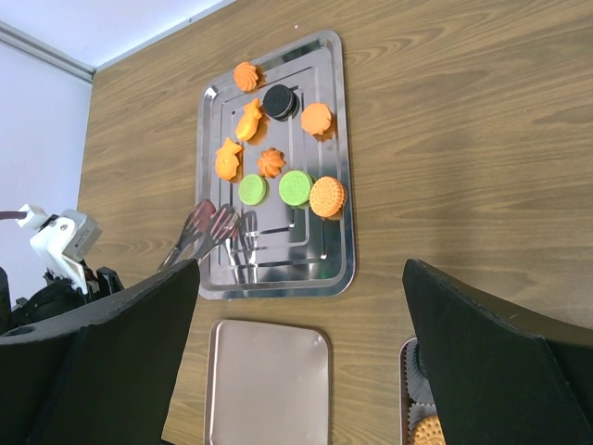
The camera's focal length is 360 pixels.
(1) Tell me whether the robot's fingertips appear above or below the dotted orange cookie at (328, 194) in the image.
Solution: The robot's fingertips appear below the dotted orange cookie at (328, 194) in the image.
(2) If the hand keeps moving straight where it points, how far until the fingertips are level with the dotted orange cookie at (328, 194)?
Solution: 21.5 centimeters forward.
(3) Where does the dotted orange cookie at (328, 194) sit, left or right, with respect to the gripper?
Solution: Pretty sure it's right.
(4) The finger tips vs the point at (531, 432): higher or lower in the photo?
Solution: The finger tips are higher in the photo.
